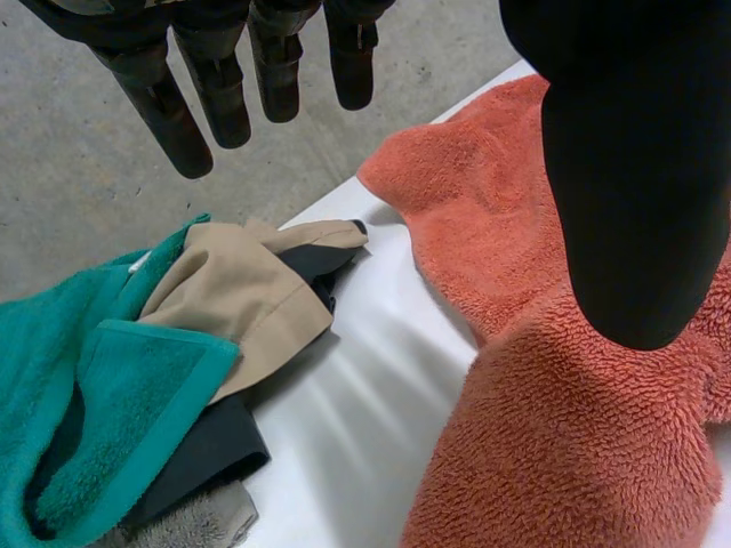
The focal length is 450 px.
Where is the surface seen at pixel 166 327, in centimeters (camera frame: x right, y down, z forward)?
(-12.8, 3.1, 28.5)

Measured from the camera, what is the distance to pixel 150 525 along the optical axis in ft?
0.76

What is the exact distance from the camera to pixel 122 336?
0.941ft

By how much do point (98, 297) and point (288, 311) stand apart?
153 mm

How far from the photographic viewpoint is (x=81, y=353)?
29.1cm

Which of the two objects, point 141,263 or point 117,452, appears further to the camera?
point 141,263

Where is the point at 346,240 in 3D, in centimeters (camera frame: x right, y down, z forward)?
(-1.7, -3.1, 37.3)

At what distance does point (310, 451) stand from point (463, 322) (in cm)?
11.3

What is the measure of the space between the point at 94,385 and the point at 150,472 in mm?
75

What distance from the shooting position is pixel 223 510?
0.742ft

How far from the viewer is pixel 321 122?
2.200 feet

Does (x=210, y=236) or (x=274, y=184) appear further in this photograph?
(x=274, y=184)

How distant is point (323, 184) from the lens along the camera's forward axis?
70.1 centimetres

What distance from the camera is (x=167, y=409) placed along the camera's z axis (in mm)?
249

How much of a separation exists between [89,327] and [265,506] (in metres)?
0.18

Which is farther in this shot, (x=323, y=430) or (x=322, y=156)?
(x=322, y=156)

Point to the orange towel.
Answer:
[571, 434]

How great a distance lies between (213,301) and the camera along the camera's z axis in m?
0.29
